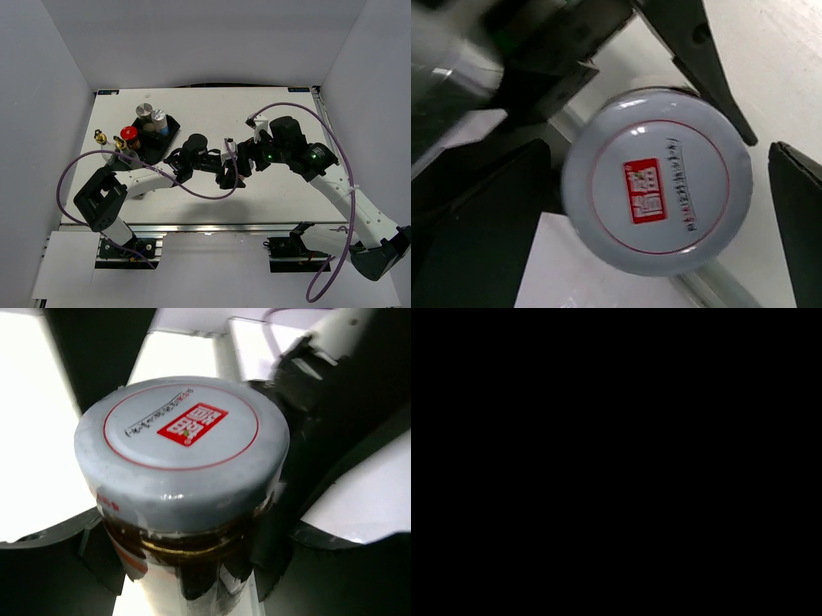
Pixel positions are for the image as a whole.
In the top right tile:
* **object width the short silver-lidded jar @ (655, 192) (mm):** 63
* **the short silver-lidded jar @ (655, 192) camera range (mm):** 134
